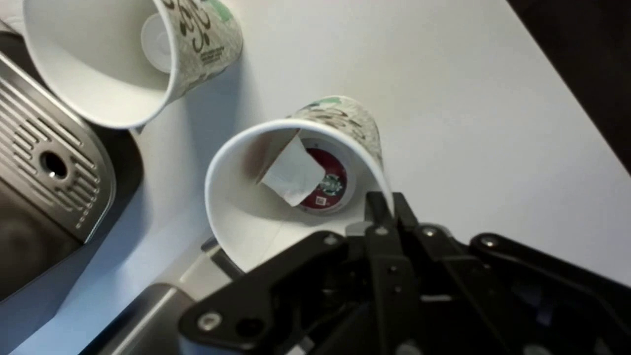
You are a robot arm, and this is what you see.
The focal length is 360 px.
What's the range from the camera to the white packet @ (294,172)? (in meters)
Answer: 0.208 m
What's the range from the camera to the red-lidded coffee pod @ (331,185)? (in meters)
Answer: 0.220 m
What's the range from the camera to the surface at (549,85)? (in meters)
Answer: 0.241 m
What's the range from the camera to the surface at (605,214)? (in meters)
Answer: 0.265 m
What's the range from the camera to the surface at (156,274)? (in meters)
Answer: 0.412 m
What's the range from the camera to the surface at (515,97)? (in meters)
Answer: 0.249 m
